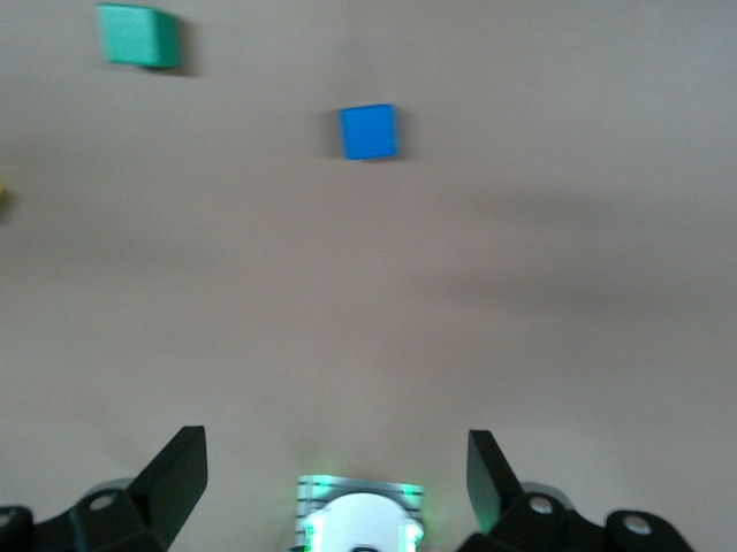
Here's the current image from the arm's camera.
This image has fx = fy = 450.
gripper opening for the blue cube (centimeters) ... 5
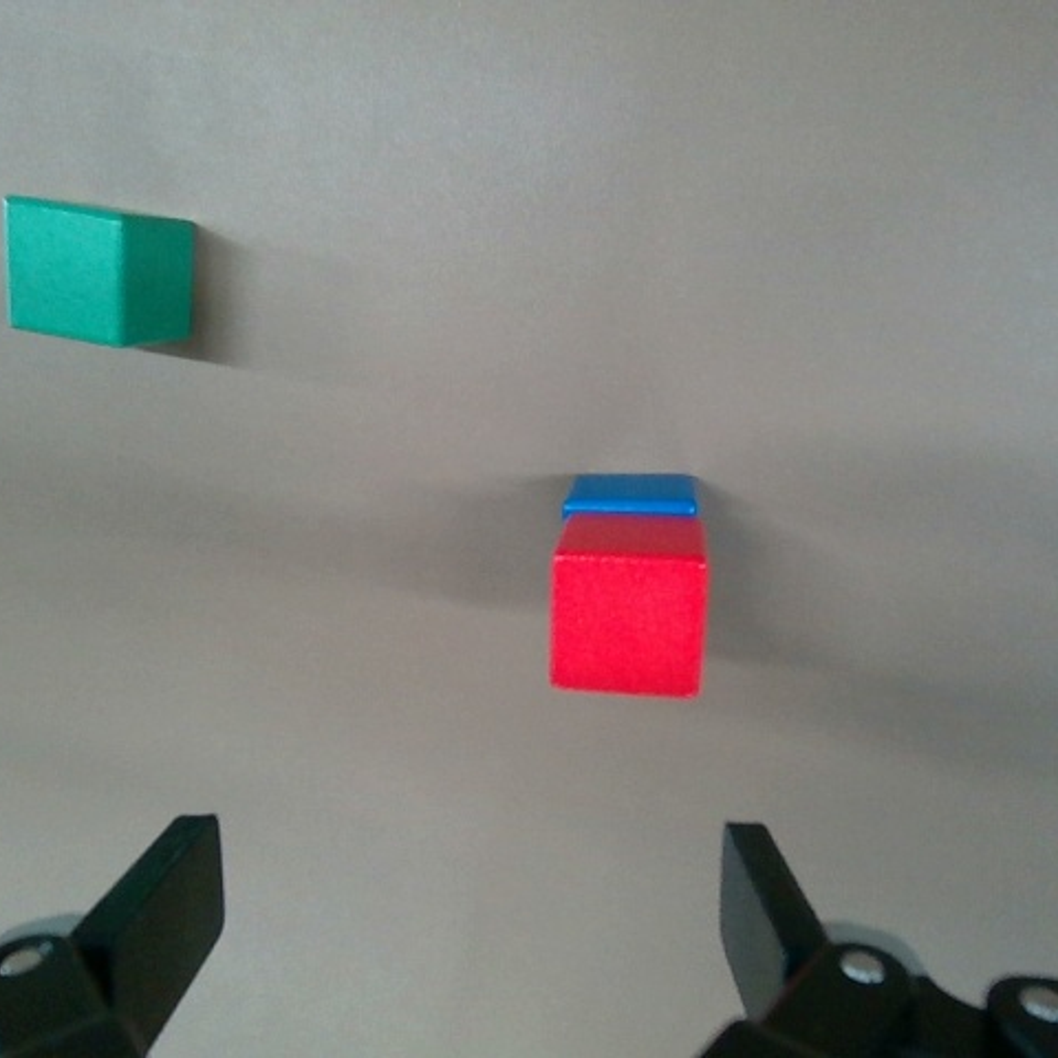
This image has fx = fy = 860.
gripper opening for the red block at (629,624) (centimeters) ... 5
